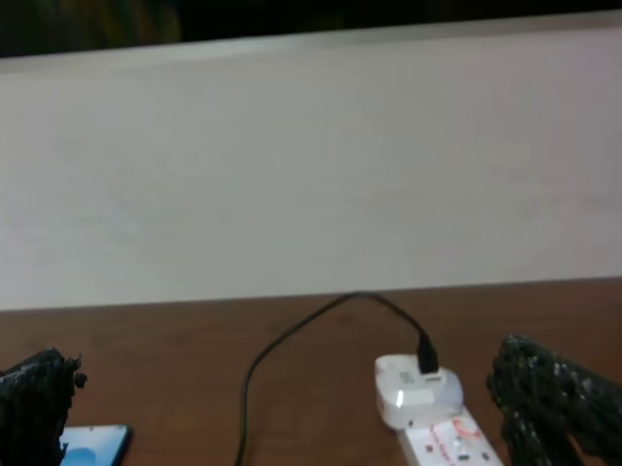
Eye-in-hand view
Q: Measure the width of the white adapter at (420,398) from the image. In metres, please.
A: 0.068 metres
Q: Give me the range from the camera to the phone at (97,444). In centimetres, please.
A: 38.0 centimetres
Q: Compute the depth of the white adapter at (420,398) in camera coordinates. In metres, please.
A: 0.345 metres
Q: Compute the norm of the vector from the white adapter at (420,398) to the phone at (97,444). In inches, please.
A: 11.3 inches
